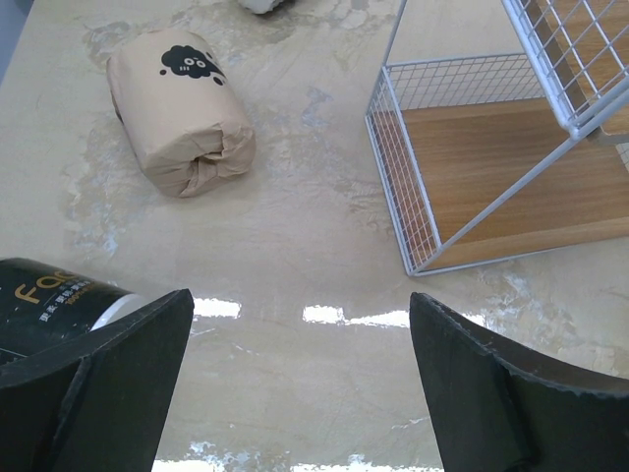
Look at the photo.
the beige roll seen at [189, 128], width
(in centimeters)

Approx. 9.6 centimeters

